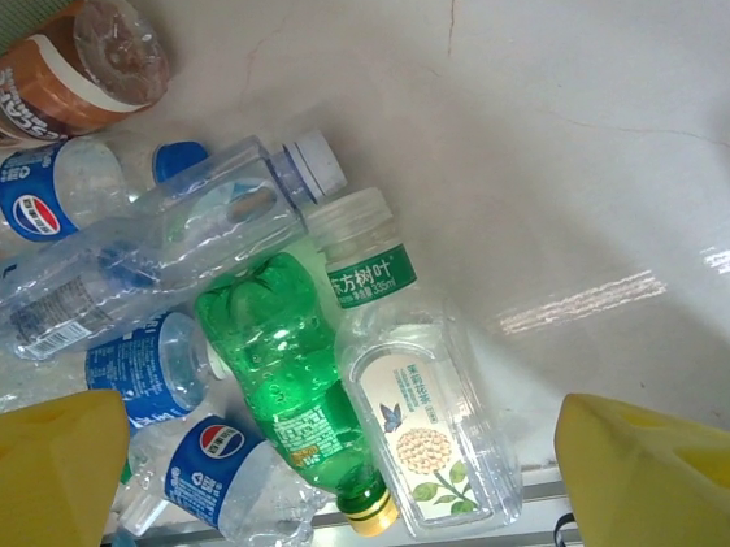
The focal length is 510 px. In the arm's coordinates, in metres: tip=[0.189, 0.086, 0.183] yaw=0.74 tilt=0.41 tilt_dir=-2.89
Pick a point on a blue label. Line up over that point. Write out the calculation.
Blue label: pixel (205, 461)
Spot straight below the gripper: (468, 214)
Error right in the image ≈ -0.136 m
Error up in the image ≈ -0.156 m
Image right, in the arm's axes = (cos(yaw), sin(yaw)) = (cos(0.74), sin(0.74)) = (0.738, 0.674)
Image up, in the arm's axes = (-sin(yaw), cos(yaw)) = (-0.674, 0.738)
Move = error right * image right + error up * image up = -0.136 * (0.738, 0.674) + (-0.156) * (-0.674, 0.738) = (0.005, -0.207) m
Goal = tip + move = (0.189, 0.086) + (0.005, -0.207) = (0.194, -0.121) m
Length of the move = sqrt(0.005^2 + (-0.207)^2) = 0.207 m
Lined up to begin with (within 0.02 m)? 0.207 >= 0.02, so no
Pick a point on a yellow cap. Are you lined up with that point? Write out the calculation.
Yellow cap: pixel (370, 521)
Spot straight below the gripper: (468, 214)
Error right in the image ≈ -0.032 m
Error up in the image ≈ -0.160 m
Image right, in the arm's axes = (cos(yaw), sin(yaw)) = (cos(0.74), sin(0.74)) = (0.738, 0.674)
Image up, in the arm's axes = (-sin(yaw), cos(yaw)) = (-0.674, 0.738)
Move = error right * image right + error up * image up = -0.032 * (0.738, 0.674) + (-0.160) * (-0.674, 0.738) = (0.084, -0.140) m
Goal = tip + move = (0.189, 0.086) + (0.084, -0.140) = (0.273, -0.054) m
Length of the move = sqrt(0.084^2 + (-0.140)^2) = 0.163 m
Lined up (within 0.02 m)? 0.163 >= 0.02, so no
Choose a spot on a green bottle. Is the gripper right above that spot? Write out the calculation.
Green bottle: pixel (269, 331)
Spot straight below the gripper: (468, 214)
Error right in the image ≈ -0.082 m
Error up in the image ≈ -0.054 m
Image right, in the arm's axes = (cos(yaw), sin(yaw)) = (cos(0.74), sin(0.74)) = (0.738, 0.674)
Image up, in the arm's axes = (-sin(yaw), cos(yaw)) = (-0.674, 0.738)
Move = error right * image right + error up * image up = -0.082 * (0.738, 0.674) + (-0.054) * (-0.674, 0.738) = (-0.024, -0.095) m
Goal = tip + move = (0.189, 0.086) + (-0.024, -0.095) = (0.165, -0.009) m
Length of the move = sqrt((-0.024)^2 + (-0.095)^2) = 0.098 m
Lined up (within 0.02 m)? 0.098 >= 0.02, so no
